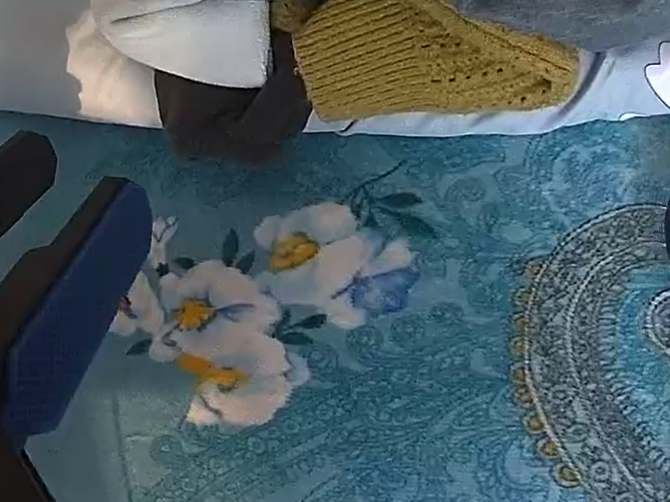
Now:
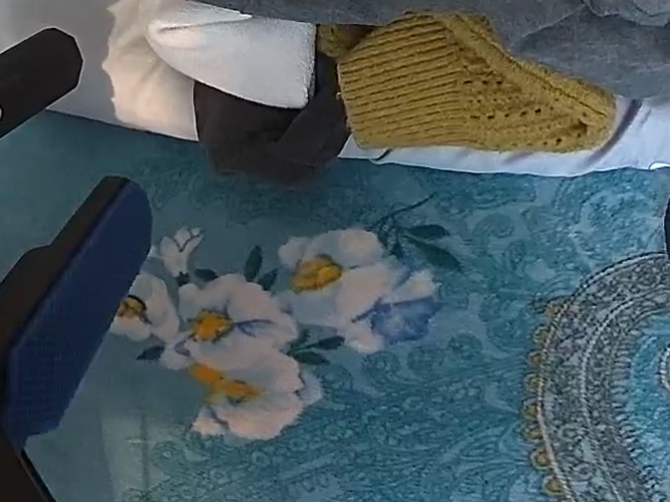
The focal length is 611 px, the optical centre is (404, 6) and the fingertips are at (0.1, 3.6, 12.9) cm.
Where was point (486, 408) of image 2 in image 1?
[473, 376]
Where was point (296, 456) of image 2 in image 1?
[290, 439]
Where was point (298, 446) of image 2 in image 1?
[291, 428]
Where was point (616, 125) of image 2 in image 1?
[581, 79]
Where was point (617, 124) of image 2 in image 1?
[582, 77]
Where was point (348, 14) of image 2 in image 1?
out of view
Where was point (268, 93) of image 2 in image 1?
[227, 74]
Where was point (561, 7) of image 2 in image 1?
out of view
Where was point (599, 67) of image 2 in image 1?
[558, 22]
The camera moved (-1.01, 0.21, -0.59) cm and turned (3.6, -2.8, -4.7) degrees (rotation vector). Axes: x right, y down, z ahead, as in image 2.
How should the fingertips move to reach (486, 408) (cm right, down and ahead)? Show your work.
Match in image 1: (473, 376)
Lens distortion: too large to triangulate
Estimated depth ≈ 26.3 cm
Right of the camera ≈ 4.2 cm
Down from the camera ≈ 20.7 cm
From the fingertips = (right, down, depth) − fingertips = (4.2, 20.7, 26.3) − (0.1, 3.6, 12.9) = (4.1, 17.1, 13.4) cm
Is that point where the fingertips would close? no
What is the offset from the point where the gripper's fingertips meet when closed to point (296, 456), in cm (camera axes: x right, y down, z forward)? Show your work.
Match in image 1: (290, 439)
Lens distortion: too large to triangulate
Estimated depth ≈ 25.3 cm
Right of the camera ≈ -5.7 cm
Down from the camera ≈ 23.7 cm
From the fingertips = (right, down, depth) − fingertips = (-5.7, 23.7, 25.3) − (0.1, 3.6, 12.9) = (-5.8, 20.1, 12.4) cm
Is that point where the fingertips would close? no
